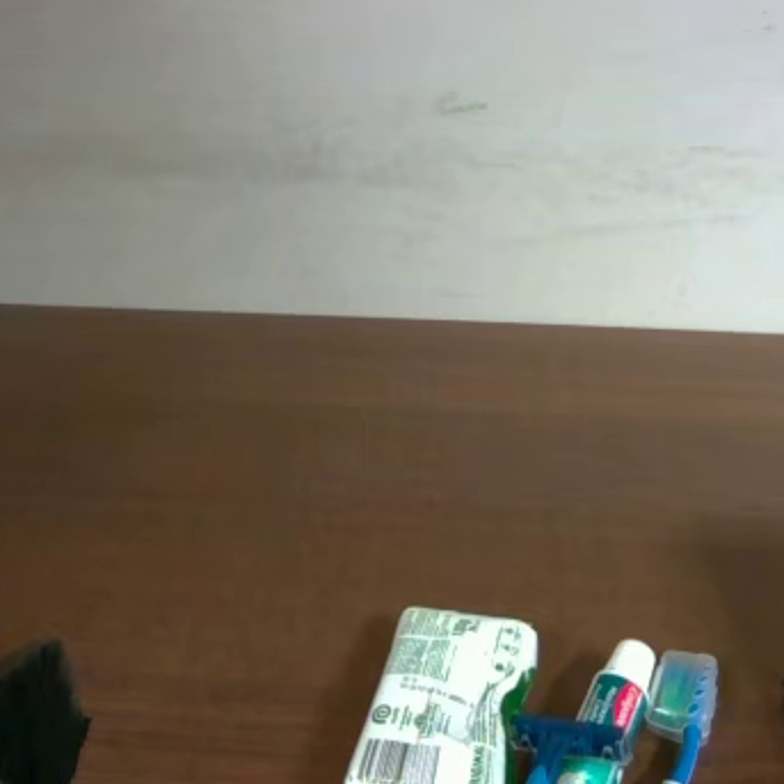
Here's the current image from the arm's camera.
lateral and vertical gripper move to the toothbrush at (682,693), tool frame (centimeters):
9 right, 15 down
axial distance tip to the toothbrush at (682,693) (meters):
0.14
